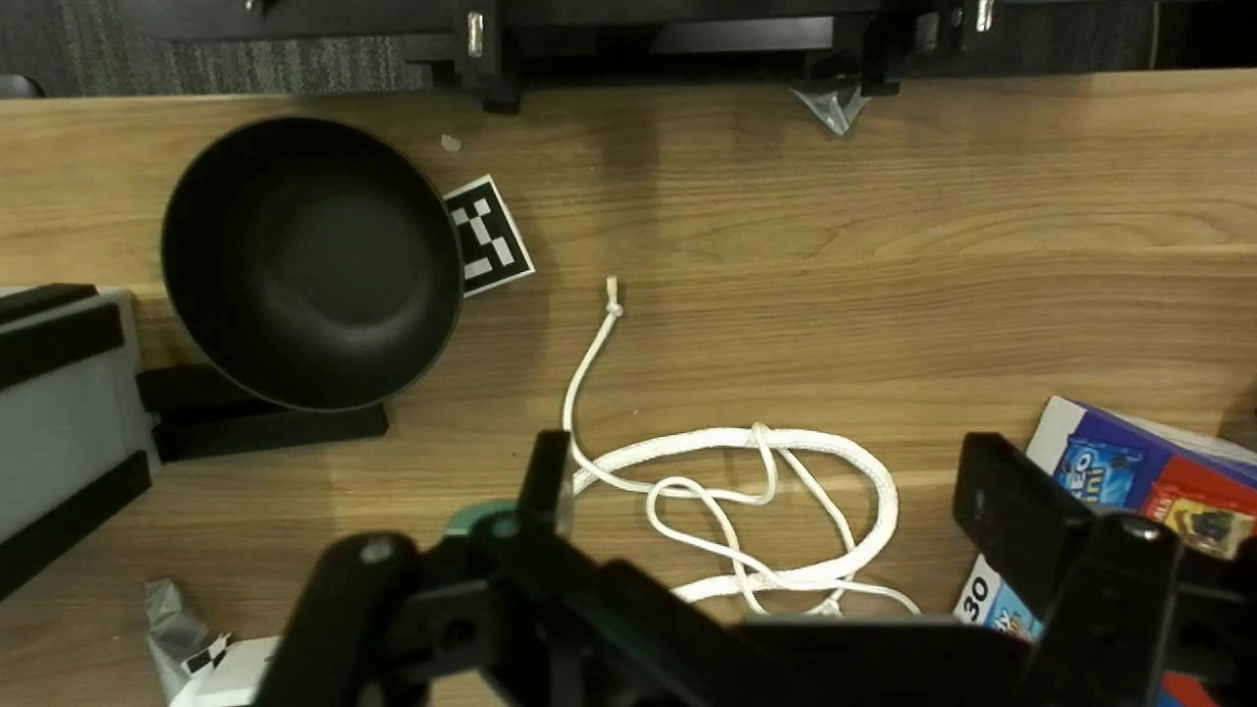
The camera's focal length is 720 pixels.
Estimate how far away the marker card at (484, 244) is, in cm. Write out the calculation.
Actual size ≈ 6.6 cm
Edges: (462, 186), (501, 285)
Size in pixels = sqrt((501 - 462)^2 + (285 - 186)^2) = 106 px
Depth = focal length * actual size / size in pixels = 720 * 6.6 / 106 = 44.8 cm
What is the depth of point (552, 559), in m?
0.106
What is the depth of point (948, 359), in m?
0.527
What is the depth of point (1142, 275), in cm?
51.8
